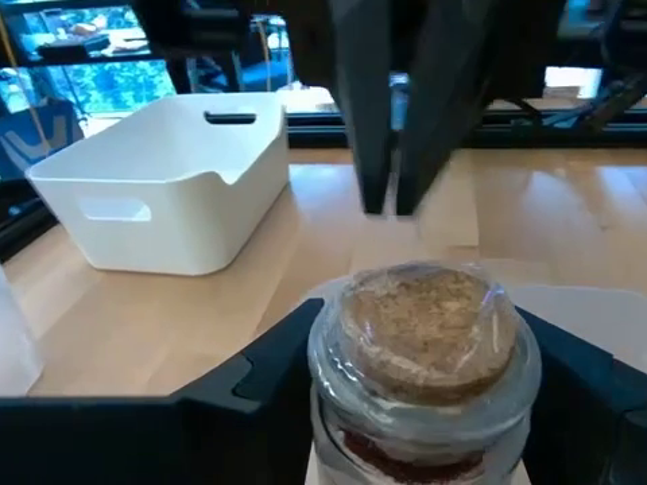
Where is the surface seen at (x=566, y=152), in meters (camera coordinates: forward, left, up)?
(0.434, -0.253, 0.093)

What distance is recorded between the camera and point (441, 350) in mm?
70

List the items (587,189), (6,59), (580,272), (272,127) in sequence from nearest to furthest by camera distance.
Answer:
(580,272) < (587,189) < (272,127) < (6,59)

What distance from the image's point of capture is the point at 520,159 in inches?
17.07

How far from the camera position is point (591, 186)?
0.37m

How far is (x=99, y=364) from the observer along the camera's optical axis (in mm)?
268

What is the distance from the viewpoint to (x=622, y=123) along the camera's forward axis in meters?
0.44

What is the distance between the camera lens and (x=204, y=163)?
18.68 inches

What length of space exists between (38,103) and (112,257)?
2807 millimetres

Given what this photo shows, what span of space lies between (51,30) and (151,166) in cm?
235.9

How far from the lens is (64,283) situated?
0.34 m

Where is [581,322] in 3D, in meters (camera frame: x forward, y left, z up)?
(0.242, -0.150, -0.047)

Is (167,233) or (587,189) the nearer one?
(167,233)

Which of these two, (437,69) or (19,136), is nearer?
(437,69)

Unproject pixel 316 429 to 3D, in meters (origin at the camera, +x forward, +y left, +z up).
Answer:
(0.079, 0.001, -0.034)

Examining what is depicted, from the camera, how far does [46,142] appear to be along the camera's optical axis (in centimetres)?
258.5

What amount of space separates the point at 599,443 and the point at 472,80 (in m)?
0.07

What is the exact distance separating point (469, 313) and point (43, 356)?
0.29m

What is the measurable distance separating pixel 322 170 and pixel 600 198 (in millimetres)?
261

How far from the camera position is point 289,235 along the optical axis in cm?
36.2

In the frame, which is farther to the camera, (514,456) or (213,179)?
(213,179)

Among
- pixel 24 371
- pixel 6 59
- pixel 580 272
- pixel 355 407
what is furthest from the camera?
pixel 6 59

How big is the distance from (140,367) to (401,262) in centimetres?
18.1
